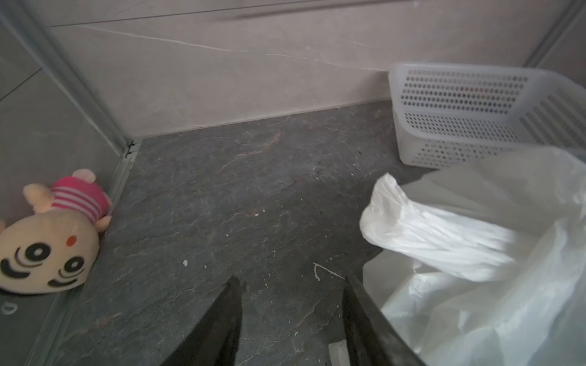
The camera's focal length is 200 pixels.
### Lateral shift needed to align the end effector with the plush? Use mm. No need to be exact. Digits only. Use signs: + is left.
333

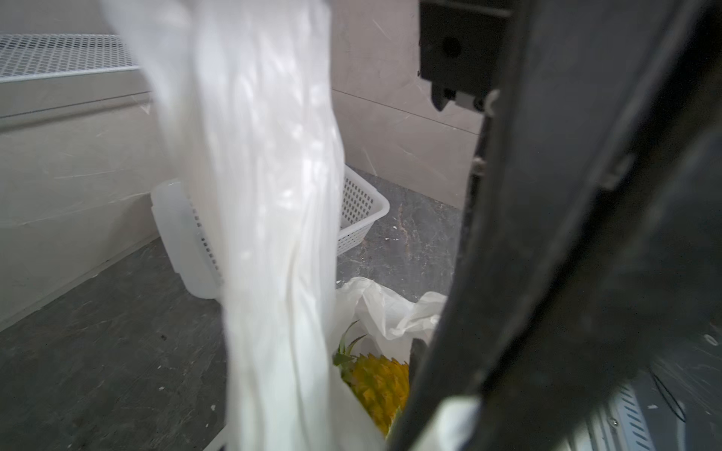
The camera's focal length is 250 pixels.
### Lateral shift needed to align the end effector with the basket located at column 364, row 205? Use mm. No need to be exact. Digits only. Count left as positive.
-9

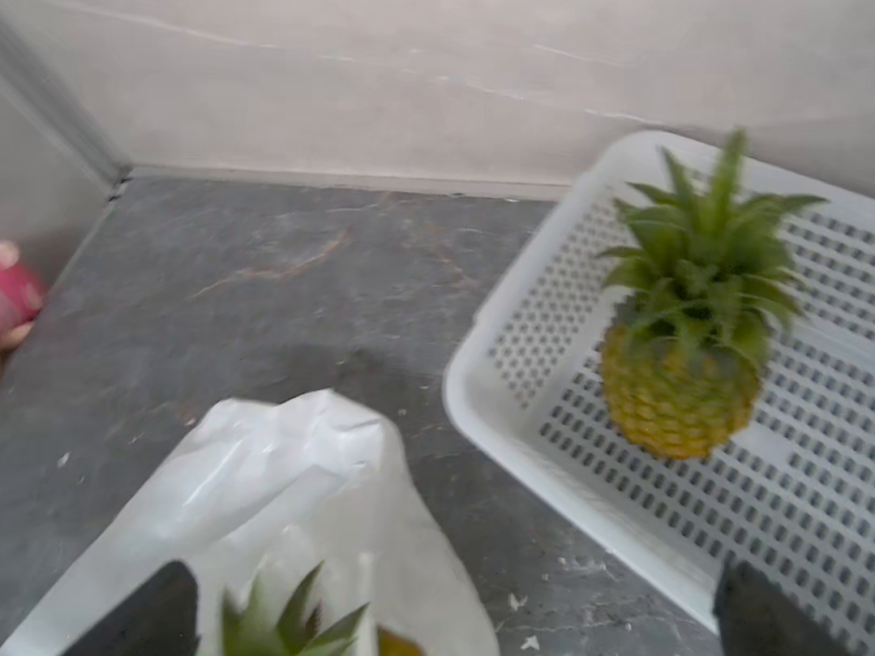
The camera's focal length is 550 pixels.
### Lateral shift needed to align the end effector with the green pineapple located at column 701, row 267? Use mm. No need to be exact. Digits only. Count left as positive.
-111

